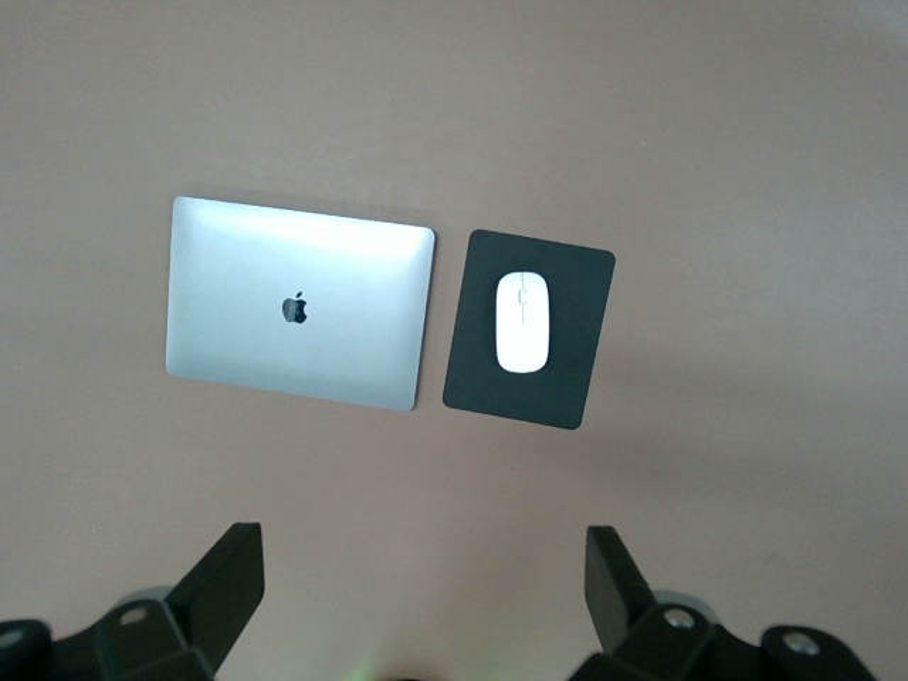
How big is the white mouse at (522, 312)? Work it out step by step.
Actual size ≈ 11.0 cm
Edges: (522, 273), (522, 372)
Size in pixels = 372 - 273 = 99 px
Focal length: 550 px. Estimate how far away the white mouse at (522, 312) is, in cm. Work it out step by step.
Depth = focal length × actual size / size in pixels = 550 × 11.0 / 99 = 61.1 cm
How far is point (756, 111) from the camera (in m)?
0.58
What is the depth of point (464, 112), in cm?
60.0
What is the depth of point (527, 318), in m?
0.60
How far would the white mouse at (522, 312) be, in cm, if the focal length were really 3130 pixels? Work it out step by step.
Depth = focal length × actual size / size in pixels = 3130 × 11.0 / 99 = 347.8 cm
